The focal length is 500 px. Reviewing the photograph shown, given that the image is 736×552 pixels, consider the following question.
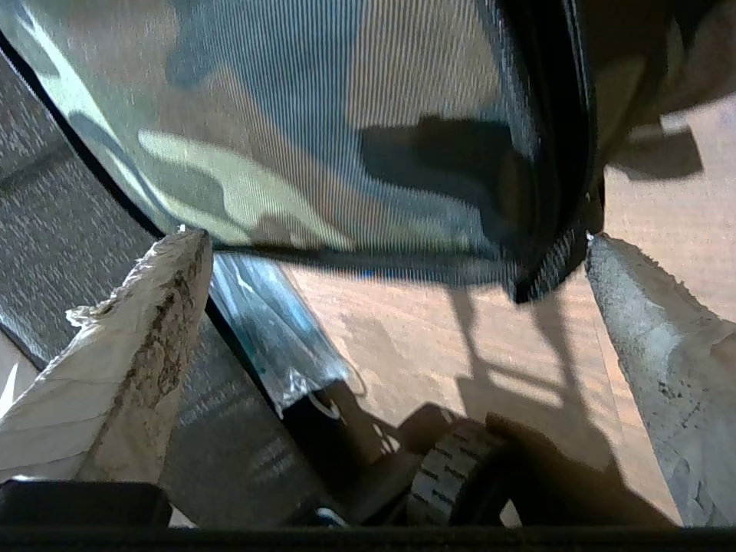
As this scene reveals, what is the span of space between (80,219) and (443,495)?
1.779 ft

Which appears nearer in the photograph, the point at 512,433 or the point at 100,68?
the point at 100,68

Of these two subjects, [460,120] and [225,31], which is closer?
[460,120]

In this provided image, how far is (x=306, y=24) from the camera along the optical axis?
12.4 centimetres

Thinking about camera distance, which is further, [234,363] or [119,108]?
[234,363]

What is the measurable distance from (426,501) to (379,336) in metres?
0.19

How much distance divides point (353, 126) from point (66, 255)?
61.1 centimetres

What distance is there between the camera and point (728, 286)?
25.5 cm

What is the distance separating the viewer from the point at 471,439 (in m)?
0.50

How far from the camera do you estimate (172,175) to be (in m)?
0.23

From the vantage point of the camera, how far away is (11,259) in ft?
1.90

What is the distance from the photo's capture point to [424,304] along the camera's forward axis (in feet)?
1.55

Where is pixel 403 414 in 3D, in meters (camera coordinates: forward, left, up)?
(0.684, -0.049, -0.191)

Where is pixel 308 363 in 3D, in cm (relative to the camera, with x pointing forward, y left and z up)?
(74.5, 8.9, -13.2)

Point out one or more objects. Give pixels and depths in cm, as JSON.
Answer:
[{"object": "bag", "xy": [295, 116], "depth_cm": 15.0}]

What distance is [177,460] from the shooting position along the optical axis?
74.3 centimetres

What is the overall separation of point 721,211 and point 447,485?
328 mm

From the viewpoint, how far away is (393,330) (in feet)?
1.80
